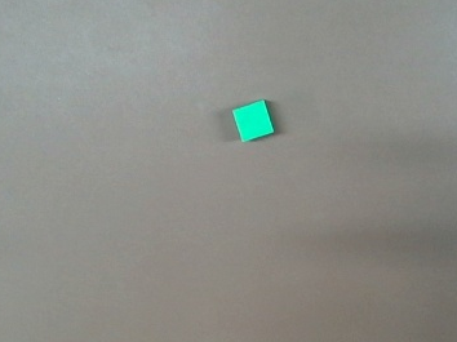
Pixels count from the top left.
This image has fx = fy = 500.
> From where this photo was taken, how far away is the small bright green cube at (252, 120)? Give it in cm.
52.3 cm, roughly.
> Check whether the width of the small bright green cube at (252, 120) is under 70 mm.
Yep
